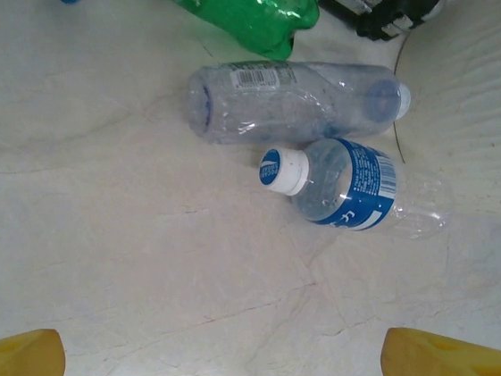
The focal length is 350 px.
Counting objects from the left edge of the photo, would the blue-label bottle at (349, 188) be counted before the green bottle at (251, 21)?
No
If the image were spun half a turn in its own plane, would the blue-label bottle at (349, 188) lie to the right or left of the green bottle at (251, 21)?
Left
